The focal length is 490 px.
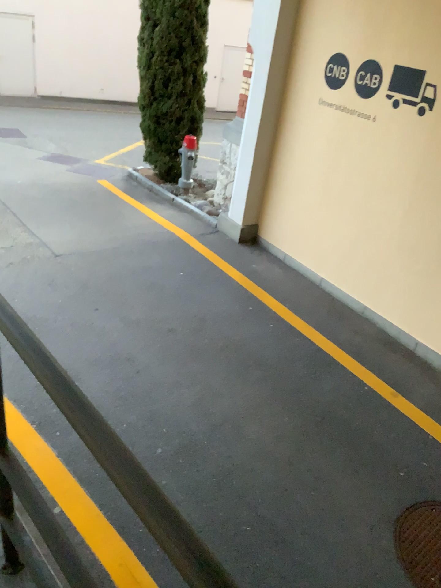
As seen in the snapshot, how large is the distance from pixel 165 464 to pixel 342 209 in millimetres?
3116

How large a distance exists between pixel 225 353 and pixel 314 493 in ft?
4.54

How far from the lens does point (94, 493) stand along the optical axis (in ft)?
8.46

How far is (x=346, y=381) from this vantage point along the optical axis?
12.7 ft

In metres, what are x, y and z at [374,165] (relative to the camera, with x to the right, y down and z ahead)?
(1.43, -1.13, 4.52)

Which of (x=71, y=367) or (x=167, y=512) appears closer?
(x=167, y=512)

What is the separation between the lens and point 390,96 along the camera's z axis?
424 cm

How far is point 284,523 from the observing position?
8.84 feet

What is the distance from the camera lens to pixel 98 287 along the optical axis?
4.58m

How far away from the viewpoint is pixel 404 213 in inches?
170

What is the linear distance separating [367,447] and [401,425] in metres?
0.41

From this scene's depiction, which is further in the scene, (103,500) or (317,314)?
(317,314)

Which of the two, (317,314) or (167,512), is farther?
(317,314)

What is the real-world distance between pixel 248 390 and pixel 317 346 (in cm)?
90

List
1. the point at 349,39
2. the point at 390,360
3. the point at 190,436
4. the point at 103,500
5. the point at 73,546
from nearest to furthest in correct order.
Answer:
1. the point at 73,546
2. the point at 103,500
3. the point at 190,436
4. the point at 390,360
5. the point at 349,39

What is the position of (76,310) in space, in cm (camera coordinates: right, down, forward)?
(-123, 19, 420)

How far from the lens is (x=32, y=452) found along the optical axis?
1166mm

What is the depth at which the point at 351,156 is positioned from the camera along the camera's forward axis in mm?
4738

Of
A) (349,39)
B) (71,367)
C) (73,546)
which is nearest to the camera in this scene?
(73,546)

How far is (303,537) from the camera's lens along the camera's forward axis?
264cm

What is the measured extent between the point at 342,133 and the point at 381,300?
168 cm

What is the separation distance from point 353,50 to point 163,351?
3264 millimetres

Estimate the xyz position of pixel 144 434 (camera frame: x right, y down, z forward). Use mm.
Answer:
(-474, 926, 3100)
